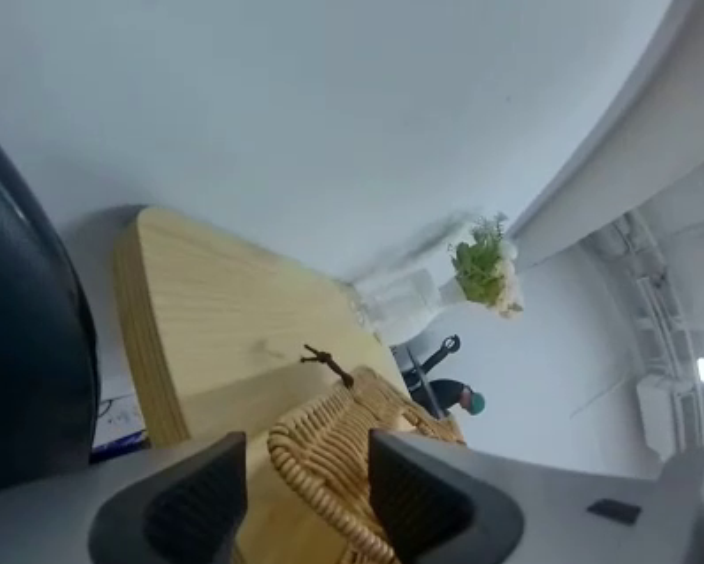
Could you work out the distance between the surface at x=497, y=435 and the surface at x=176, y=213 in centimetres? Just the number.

356.2

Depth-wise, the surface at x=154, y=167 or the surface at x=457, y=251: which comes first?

surface at x=154, y=167

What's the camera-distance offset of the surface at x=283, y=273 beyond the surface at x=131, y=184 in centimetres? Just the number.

15.5

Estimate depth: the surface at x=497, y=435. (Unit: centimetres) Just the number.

265.4

